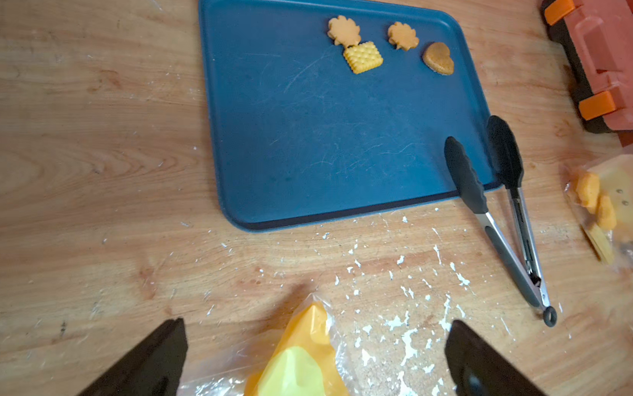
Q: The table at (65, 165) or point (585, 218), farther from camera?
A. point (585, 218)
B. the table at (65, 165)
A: A
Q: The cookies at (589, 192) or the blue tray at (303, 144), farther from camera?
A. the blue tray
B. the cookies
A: B
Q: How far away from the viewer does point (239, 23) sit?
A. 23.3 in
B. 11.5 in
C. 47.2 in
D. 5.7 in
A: B
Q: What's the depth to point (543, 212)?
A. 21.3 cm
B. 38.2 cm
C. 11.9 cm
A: B
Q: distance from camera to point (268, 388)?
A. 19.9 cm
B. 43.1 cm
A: A
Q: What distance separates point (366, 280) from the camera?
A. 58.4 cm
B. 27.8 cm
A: B
